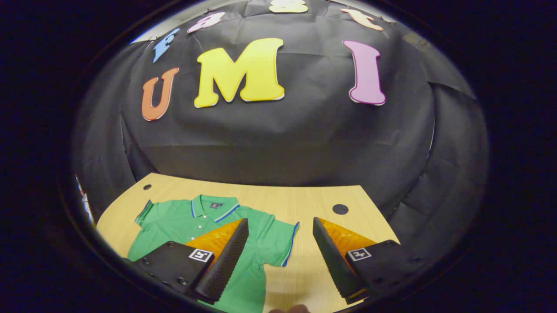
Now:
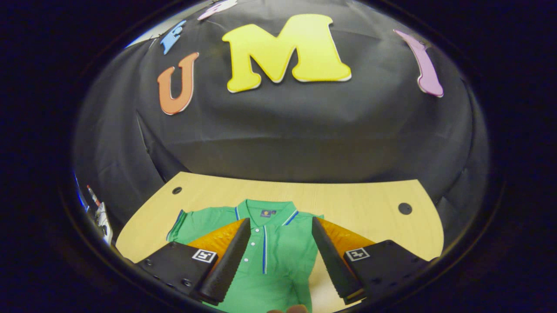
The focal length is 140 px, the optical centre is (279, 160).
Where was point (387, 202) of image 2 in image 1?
[322, 203]
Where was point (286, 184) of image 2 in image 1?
[234, 185]
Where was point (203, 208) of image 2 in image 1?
[167, 200]
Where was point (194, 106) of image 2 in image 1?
[168, 115]
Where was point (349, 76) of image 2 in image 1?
[282, 96]
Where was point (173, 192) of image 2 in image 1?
[144, 188]
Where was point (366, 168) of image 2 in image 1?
[301, 171]
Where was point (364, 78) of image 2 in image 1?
[295, 96]
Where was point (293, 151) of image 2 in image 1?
[238, 156]
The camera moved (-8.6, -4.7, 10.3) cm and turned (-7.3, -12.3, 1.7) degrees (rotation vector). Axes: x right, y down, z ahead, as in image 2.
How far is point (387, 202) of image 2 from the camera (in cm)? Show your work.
Same point in image 1: (322, 203)
Lens distortion: too large to triangulate
Estimated depth ≈ 31.6 cm
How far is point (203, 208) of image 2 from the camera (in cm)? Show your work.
Same point in image 1: (167, 200)
Lens distortion: too large to triangulate
Estimated depth ≈ 39.5 cm
